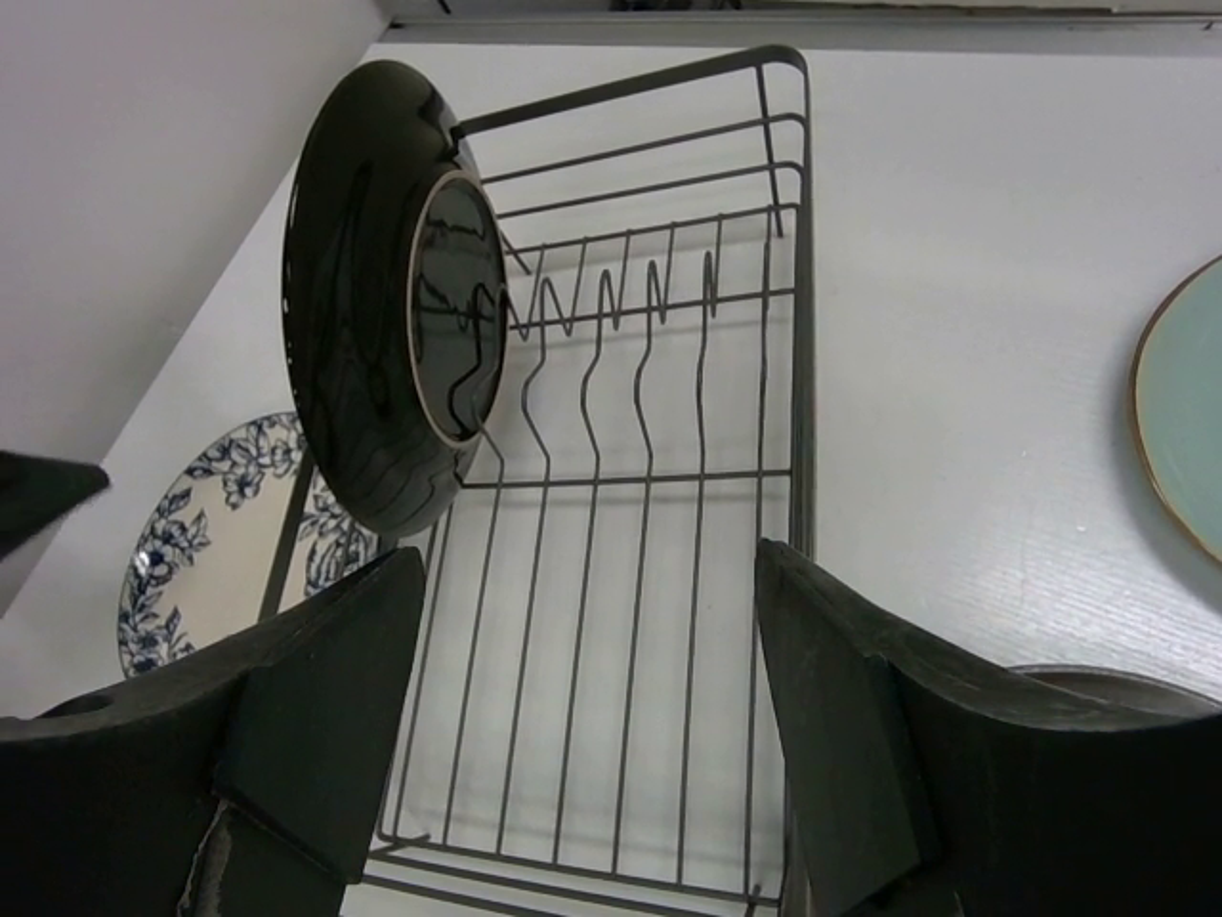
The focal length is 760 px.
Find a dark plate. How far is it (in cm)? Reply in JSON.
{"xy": [396, 300], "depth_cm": 31.4}
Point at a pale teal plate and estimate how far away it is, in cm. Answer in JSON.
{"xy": [1177, 363], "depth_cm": 33.9}
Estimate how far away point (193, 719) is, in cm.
7.0
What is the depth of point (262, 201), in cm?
72.2
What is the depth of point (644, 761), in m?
0.37
